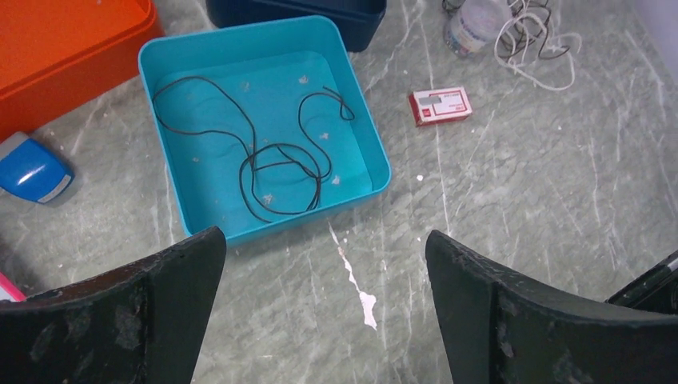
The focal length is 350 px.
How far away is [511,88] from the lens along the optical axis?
447 mm

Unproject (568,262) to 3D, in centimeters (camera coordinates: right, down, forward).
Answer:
(27.7, 8.1, 40.9)

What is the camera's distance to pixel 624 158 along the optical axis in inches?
18.43

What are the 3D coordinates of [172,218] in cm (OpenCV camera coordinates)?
(-15.2, 2.2, 31.6)

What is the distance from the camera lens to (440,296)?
0.128 metres

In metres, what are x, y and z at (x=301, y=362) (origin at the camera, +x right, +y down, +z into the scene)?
(-0.033, 0.155, 0.316)

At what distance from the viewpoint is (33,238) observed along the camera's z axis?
11.28 inches

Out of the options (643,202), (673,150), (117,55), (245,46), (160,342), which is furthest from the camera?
(673,150)

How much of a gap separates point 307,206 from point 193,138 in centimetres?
12.9

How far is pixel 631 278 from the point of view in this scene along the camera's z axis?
1.398 feet

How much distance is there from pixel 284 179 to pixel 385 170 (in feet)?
0.333

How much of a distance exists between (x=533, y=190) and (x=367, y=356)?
279mm

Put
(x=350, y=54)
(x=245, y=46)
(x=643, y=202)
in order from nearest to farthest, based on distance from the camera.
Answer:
(x=245, y=46) → (x=350, y=54) → (x=643, y=202)

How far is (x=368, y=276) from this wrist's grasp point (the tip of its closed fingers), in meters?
0.213

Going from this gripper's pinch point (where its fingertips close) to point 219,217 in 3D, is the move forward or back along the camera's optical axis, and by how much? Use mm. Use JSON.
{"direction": "forward", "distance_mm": 174}

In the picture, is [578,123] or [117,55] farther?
[578,123]

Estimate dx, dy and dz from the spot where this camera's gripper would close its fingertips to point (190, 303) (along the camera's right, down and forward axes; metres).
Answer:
(-0.043, 0.019, -0.035)

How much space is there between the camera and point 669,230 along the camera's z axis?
18.07 inches

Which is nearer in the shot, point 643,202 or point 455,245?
point 455,245

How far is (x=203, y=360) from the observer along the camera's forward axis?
0.976ft

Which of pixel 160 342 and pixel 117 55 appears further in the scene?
pixel 117 55

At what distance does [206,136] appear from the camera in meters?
0.337

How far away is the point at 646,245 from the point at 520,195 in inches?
7.68

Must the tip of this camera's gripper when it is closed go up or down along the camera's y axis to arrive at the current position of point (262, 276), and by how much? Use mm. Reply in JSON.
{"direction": "down", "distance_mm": 60}

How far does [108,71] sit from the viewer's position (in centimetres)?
30.6

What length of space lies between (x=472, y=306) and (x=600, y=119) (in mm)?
516

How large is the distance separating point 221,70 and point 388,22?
0.211m
